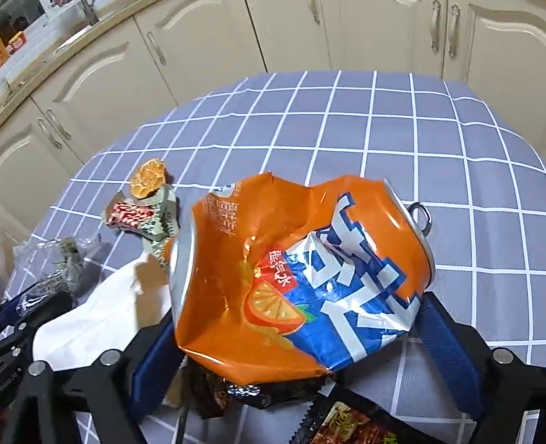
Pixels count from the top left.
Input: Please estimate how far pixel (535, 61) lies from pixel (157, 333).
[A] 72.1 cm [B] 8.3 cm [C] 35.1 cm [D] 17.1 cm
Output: [A] 72.1 cm
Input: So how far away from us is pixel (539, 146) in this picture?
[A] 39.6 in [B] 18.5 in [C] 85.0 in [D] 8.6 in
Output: [B] 18.5 in
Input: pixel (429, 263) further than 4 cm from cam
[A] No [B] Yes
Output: [B] Yes
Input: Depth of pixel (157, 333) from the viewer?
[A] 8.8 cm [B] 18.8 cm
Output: [A] 8.8 cm
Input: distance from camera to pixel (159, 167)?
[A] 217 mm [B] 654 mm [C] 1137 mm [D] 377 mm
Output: [A] 217 mm
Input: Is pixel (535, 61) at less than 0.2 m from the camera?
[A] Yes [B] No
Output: [B] No
